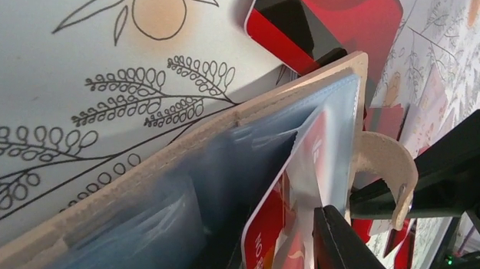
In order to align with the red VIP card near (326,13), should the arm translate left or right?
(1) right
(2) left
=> 1
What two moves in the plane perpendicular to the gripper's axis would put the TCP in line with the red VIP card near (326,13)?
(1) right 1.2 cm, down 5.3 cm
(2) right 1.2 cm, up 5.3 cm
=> 2
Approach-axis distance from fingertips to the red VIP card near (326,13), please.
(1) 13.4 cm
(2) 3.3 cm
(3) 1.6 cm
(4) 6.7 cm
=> 2
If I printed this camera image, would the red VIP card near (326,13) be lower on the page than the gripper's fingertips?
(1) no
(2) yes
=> 1
